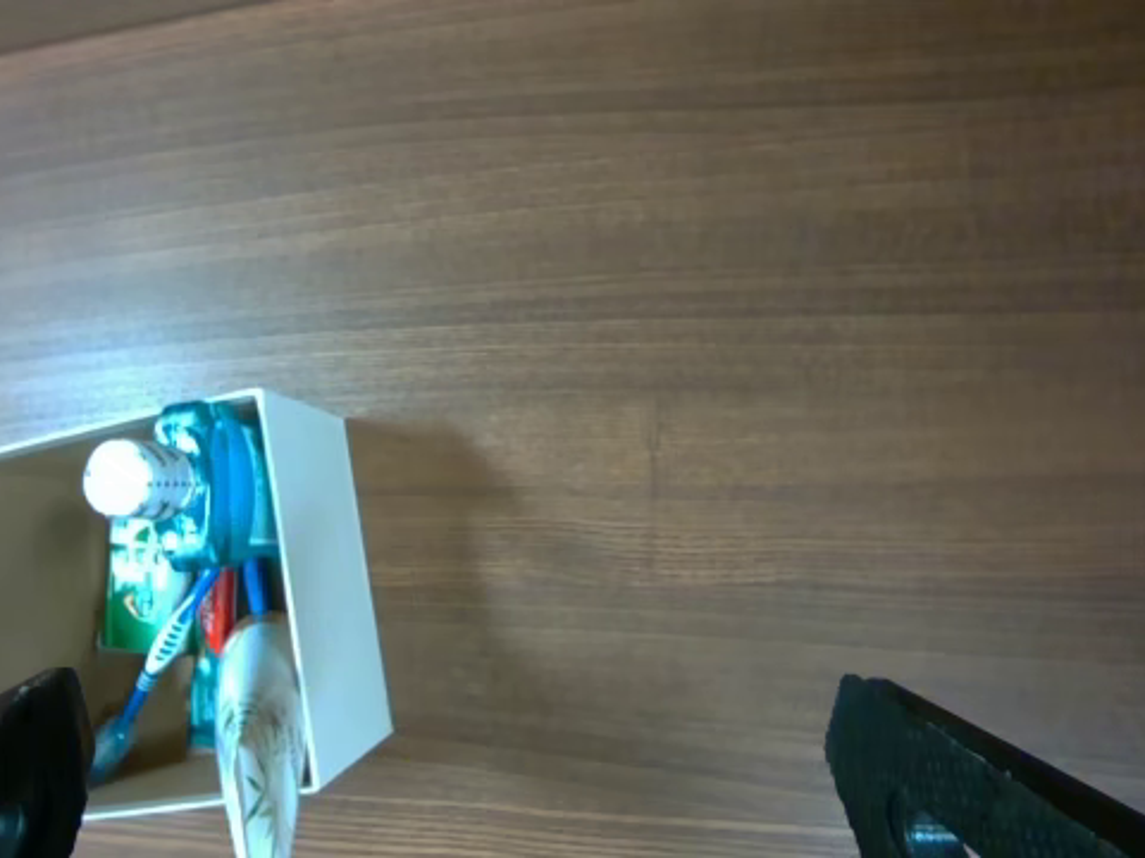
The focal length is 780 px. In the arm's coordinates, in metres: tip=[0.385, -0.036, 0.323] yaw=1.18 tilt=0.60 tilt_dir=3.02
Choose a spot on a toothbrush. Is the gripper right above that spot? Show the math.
Toothbrush: at (113, 737)
Going straight down, the gripper lands at: (590, 579)
Offset right in the picture ~ -0.277 m
Offset up in the picture ~ -0.097 m
Picture right, in the arm's axes = (cos(yaw), sin(yaw)) = (cos(1.18), sin(1.18)) = (0.381, 0.925)
Picture up, in the arm's axes = (-sin(yaw), cos(yaw)) = (-0.925, 0.381)
Move = offset right * picture right + offset up * picture up = -0.277 * (0.381, 0.925) + (-0.097) * (-0.925, 0.381) = (-0.016, -0.293) m
New position = tip + move = (0.385, -0.036) + (-0.016, -0.293) = (0.369, -0.329) m
Distance to move = sqrt((-0.016)**2 + (-0.293)**2) = 0.293 m
Lined up (within 0.02 m)? 0.293 >= 0.02, so no
